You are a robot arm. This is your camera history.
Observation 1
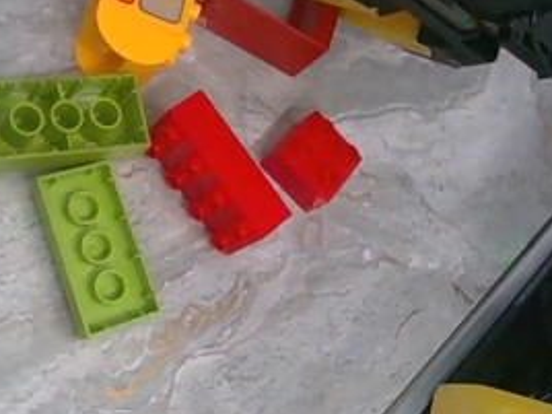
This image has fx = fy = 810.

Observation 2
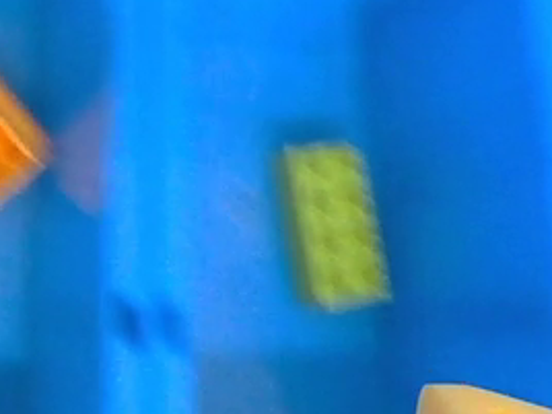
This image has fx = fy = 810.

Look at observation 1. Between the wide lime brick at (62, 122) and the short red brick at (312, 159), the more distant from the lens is the short red brick.
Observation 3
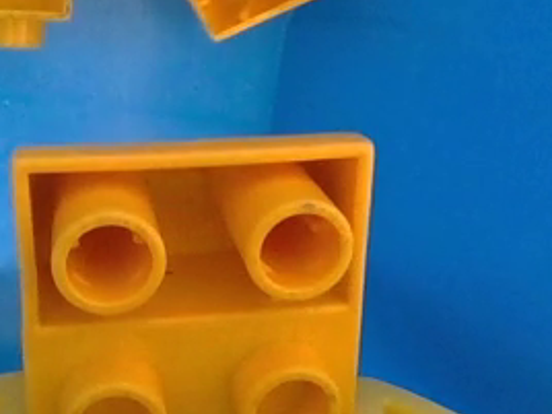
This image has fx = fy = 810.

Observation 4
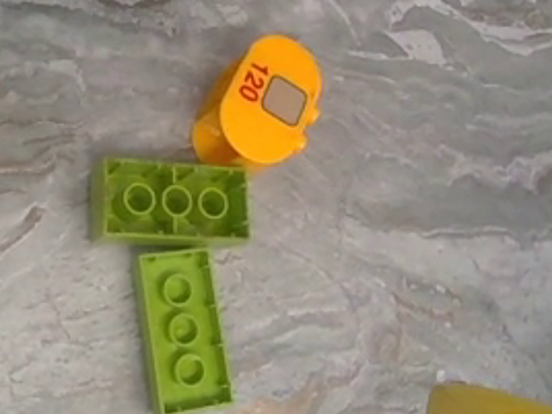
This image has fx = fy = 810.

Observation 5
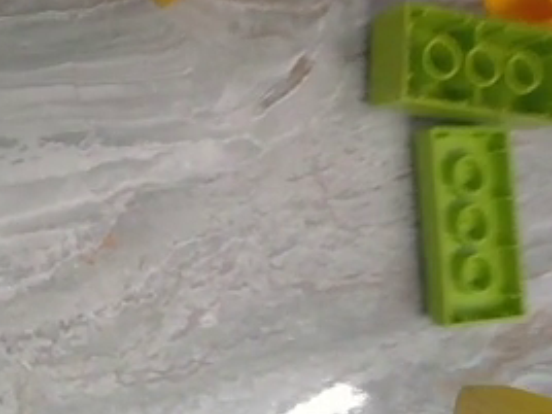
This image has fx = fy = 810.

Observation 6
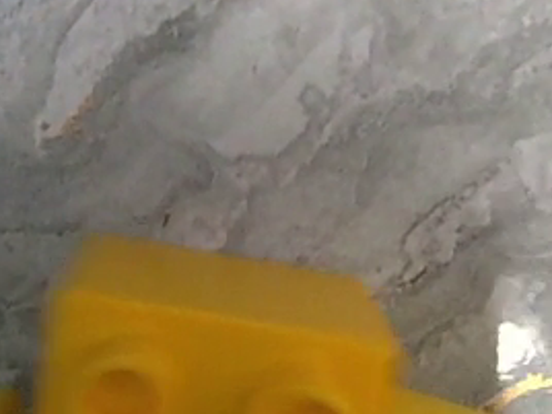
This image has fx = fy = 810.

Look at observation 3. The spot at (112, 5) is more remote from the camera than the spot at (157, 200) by 8.1 cm.
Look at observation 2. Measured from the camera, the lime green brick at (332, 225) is 34.3 cm away.
